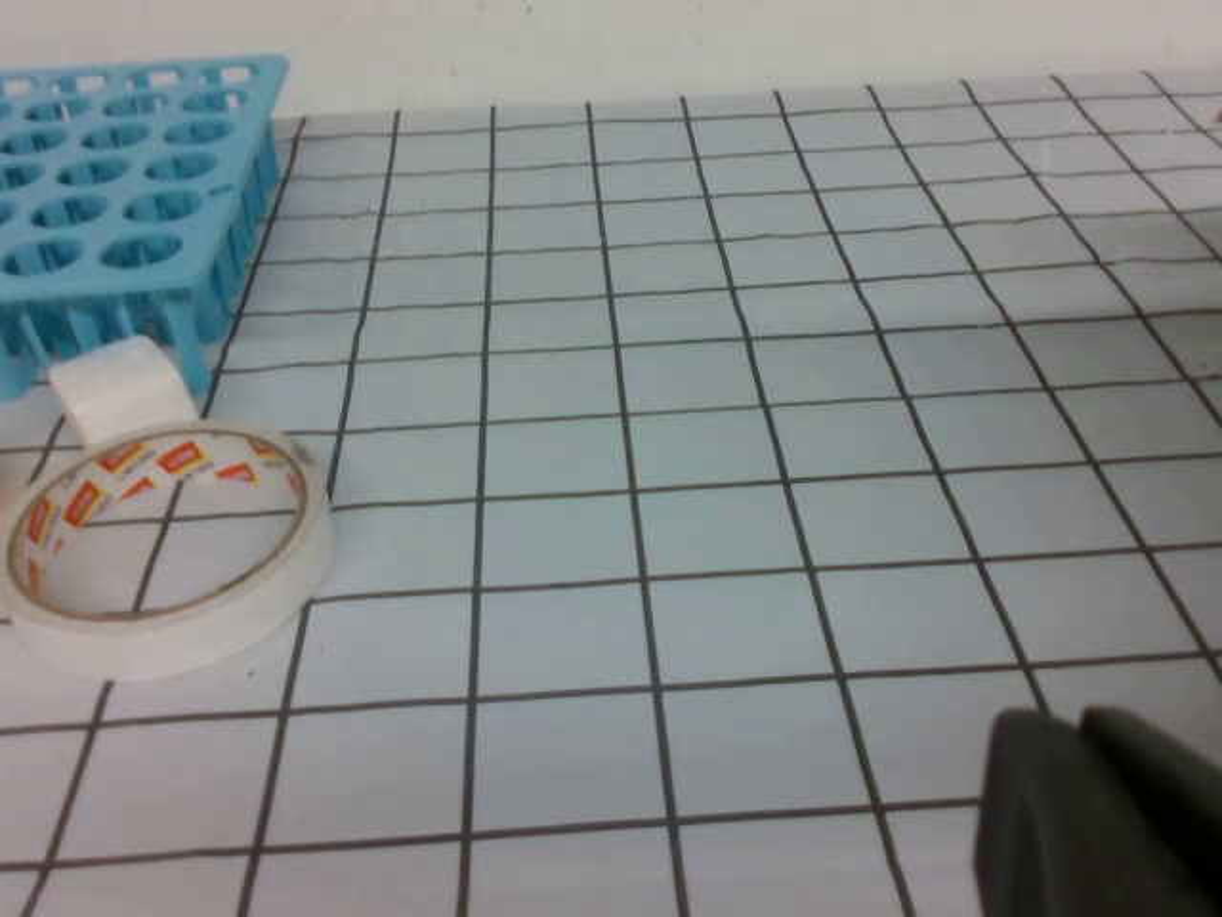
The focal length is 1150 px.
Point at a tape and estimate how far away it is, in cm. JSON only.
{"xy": [172, 644], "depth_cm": 29.5}
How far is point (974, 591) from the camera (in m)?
0.32
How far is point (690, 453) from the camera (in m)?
0.37
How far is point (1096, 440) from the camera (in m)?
0.37
